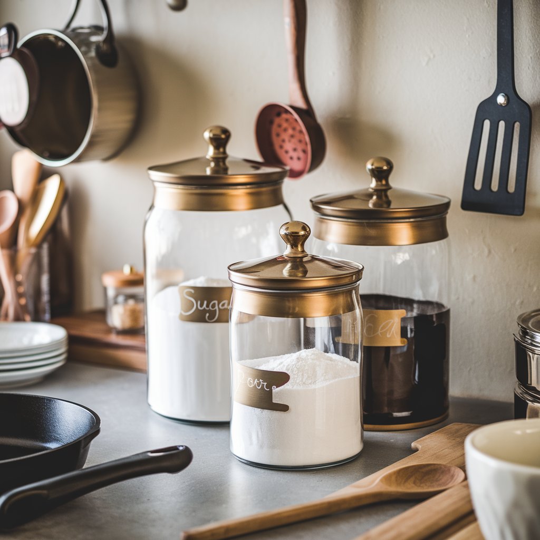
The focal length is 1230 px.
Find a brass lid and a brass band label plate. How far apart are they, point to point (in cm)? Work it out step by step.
Brass lid: at (217, 166), depth ~ 113.3 cm
Brass band label plate: at (258, 387), depth ~ 102.2 cm
Difference in the image plane ~ 19.6 cm
Depth difference = 113.3 - 102.2 = 11.1 cm
Total distance = sqrt(difference in the image plane**2 + depth difference**2) = sqrt(19.6**2 + 11.1**2) = 22.5 cm
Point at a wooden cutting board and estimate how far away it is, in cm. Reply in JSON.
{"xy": [426, 453], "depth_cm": 103.4}
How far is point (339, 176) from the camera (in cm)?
126.5
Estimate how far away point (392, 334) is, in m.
1.10
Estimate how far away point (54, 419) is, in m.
1.08
